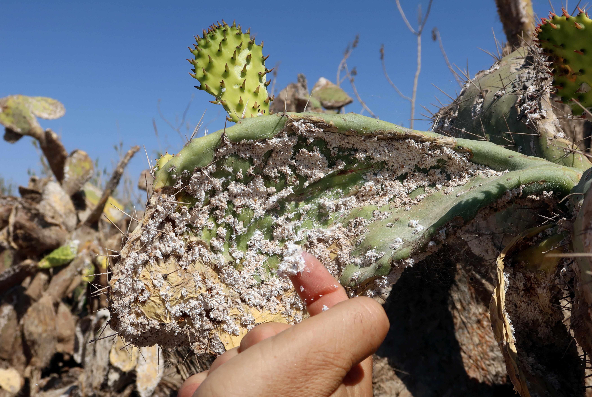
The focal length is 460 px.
the shriveled cactus segment at [295, 209] camera range (millimeters) = 290
the green cactus pad with red spines at [232, 71] camera range (millimeters) = 329
pixel [325, 291] camera range (millimeters) = 215
pixel [391, 204] camera range (millimeters) = 290
pixel [377, 154] camera range (millimeters) = 286
pixel [371, 310] camera range (millimeters) = 182
estimated 3D distance, pixel [377, 154] to the shriveled cactus segment at [295, 209] (millimeters) = 62
